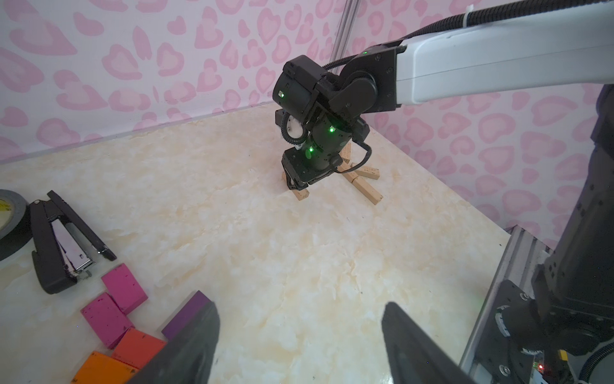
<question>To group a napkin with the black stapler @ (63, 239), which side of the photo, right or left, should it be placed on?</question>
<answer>left</answer>
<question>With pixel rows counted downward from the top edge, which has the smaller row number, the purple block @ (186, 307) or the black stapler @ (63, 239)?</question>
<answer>the black stapler</answer>
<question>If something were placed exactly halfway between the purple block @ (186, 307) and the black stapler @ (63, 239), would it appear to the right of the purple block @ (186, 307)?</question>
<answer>no</answer>
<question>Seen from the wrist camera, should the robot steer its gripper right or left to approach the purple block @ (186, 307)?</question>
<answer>left</answer>
